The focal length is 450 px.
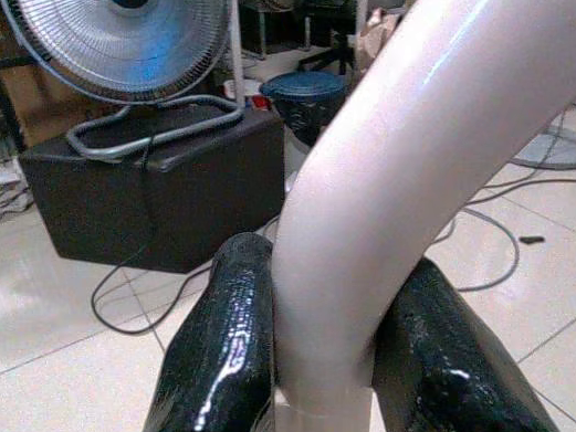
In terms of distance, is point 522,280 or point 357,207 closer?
point 357,207

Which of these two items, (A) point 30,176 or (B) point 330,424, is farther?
(A) point 30,176

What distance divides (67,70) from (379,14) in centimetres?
92.2

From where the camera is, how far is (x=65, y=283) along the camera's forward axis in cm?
99.7

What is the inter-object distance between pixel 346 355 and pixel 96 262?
42.75 inches

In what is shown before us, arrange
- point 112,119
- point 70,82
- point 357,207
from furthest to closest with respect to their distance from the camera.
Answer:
point 112,119 > point 70,82 > point 357,207

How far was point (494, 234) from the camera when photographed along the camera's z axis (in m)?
1.114

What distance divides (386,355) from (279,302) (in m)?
0.019

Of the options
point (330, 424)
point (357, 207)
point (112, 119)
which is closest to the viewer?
point (357, 207)

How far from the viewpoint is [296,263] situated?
2.68 inches

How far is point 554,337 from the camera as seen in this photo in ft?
2.824

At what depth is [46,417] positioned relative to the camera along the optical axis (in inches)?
29.34

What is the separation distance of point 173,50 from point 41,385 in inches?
26.76

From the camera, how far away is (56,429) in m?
0.727

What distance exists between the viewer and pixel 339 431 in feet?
0.302

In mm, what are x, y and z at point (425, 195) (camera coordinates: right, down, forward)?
(19, -3, 61)

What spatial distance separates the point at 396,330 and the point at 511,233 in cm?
118.1

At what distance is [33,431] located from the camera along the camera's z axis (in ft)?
2.376

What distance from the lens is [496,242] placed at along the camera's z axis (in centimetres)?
109.0

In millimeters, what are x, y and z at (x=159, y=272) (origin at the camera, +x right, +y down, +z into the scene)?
(-293, 128, 1019)

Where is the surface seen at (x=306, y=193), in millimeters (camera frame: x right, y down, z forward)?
(3, -3, 67)

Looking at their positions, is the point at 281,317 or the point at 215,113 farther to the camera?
the point at 215,113
